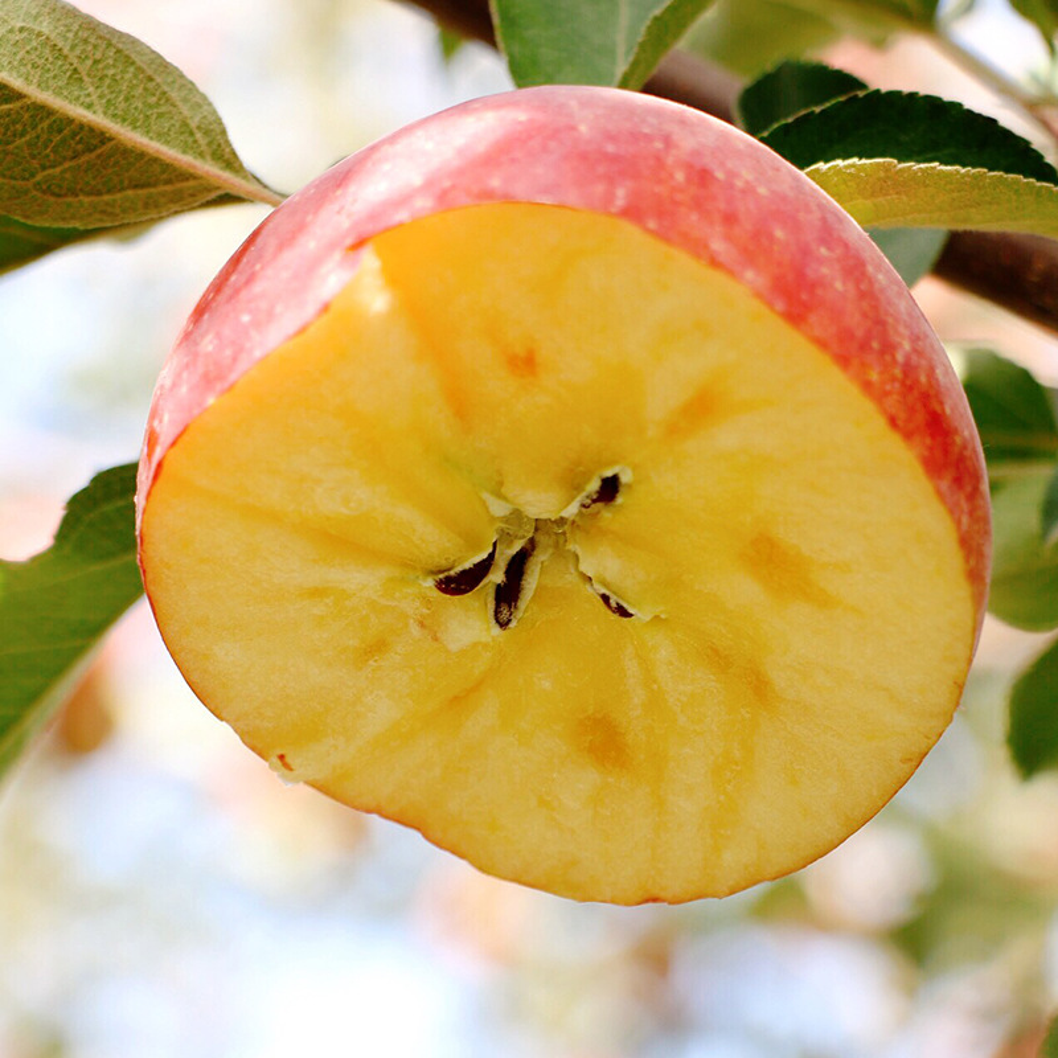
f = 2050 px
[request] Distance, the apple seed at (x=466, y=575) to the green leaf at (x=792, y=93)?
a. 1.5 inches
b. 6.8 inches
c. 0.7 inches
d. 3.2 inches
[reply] d
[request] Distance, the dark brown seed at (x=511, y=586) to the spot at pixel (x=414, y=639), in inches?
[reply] 0.4 inches.
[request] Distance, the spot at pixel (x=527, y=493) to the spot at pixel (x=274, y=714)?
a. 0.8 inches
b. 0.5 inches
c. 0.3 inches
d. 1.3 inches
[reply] d
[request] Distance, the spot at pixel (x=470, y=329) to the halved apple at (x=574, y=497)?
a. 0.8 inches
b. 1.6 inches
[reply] a
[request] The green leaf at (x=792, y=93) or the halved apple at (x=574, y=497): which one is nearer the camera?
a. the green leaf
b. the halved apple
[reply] b
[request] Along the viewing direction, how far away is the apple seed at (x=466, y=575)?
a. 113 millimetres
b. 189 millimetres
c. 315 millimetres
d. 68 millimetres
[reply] b
